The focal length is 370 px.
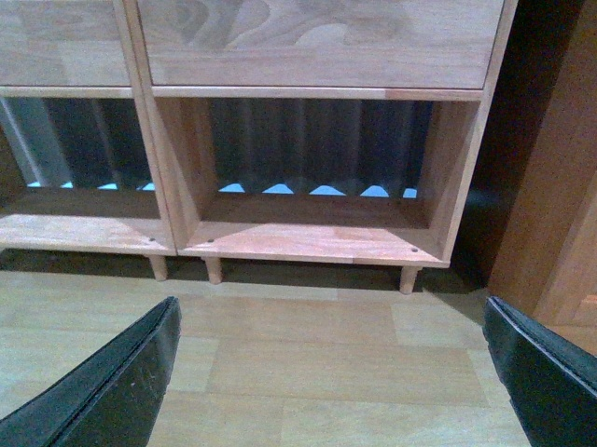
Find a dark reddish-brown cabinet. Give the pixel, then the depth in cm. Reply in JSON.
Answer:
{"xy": [560, 204], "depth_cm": 61.1}

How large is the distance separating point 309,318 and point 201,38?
0.569m

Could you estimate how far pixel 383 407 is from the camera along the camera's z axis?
640mm

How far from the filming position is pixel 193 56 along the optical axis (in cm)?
60.0

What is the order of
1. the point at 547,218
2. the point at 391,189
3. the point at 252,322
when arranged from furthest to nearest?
1. the point at 391,189
2. the point at 252,322
3. the point at 547,218

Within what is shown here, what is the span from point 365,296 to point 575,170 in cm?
46.1

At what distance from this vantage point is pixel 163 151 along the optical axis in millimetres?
709

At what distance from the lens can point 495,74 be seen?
0.570 m

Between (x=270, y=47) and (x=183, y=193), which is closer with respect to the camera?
(x=270, y=47)

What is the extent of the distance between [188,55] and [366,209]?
0.563 metres

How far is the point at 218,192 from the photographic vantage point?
1.015 m

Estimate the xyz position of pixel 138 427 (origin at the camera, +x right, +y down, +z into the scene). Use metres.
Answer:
(-0.035, 0.044, 0.080)

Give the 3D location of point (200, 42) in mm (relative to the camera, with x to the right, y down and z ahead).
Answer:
(-157, -296, 587)

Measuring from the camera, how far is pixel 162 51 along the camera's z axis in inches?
23.71

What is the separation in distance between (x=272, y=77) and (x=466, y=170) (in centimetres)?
38.4

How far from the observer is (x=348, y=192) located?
3.456ft

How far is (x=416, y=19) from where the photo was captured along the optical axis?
53.9 cm

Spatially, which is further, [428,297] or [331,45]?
[428,297]
